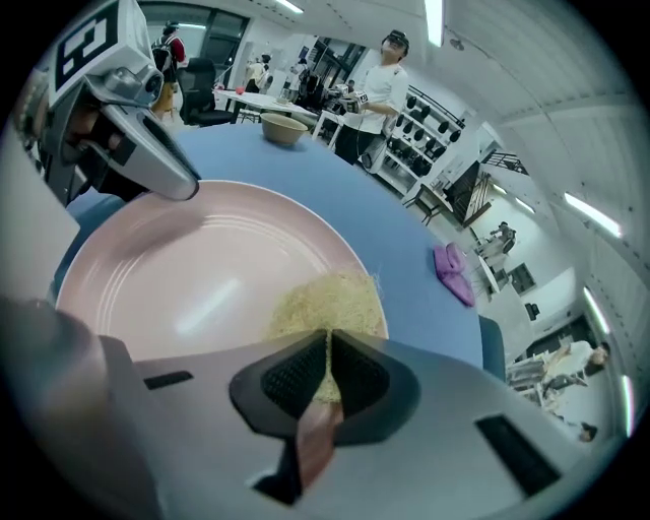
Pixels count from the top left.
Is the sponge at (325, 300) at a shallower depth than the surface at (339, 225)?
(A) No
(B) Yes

(B) Yes

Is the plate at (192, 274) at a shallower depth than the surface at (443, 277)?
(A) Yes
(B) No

(A) Yes

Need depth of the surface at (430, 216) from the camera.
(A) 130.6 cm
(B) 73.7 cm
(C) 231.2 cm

(C) 231.2 cm

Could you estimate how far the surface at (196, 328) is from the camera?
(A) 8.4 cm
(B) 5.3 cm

(A) 8.4 cm

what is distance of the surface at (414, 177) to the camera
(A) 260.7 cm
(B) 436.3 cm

(A) 260.7 cm

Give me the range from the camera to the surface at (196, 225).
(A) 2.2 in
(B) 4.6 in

(B) 4.6 in

